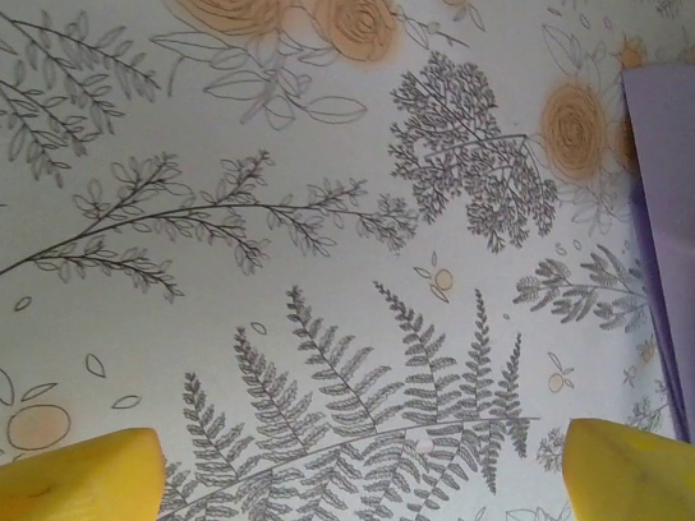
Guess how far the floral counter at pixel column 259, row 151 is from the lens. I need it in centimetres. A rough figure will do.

14 cm

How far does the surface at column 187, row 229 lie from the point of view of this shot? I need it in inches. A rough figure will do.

5 in

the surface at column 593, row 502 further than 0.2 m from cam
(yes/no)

no

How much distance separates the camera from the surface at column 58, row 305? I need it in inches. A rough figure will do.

5 in

